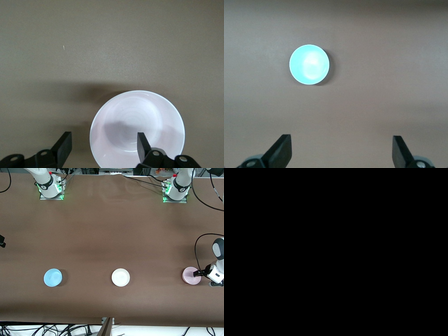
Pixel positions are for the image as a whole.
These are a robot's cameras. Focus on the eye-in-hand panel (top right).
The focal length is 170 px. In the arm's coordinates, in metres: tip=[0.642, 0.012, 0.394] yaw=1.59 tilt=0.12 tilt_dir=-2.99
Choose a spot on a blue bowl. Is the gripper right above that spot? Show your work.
Blue bowl: at (309, 64)
Spot straight below the gripper: (352, 95)
Offset right in the picture ≈ -0.136 m
Offset up in the picture ≈ 0.101 m
Picture right, in the arm's axes = (cos(yaw), sin(yaw)) = (cos(1.59), sin(1.59)) = (-0.019, 1.000)
Picture up, in the arm's axes = (-sin(yaw), cos(yaw)) = (-1.000, -0.019)
Move = offset right × picture right + offset up × picture up = -0.136 × (-0.019, 1.000) + 0.101 × (-1.000, -0.019) = (-0.098, -0.138) m
Target = tip + move = (0.642, 0.012) + (-0.098, -0.138) = (0.544, -0.126) m
Distance to move = √((-0.098)² + (-0.138)²) = 0.169 m
Lined up (within 0.02 m)? 0.169 ≥ 0.02, so no
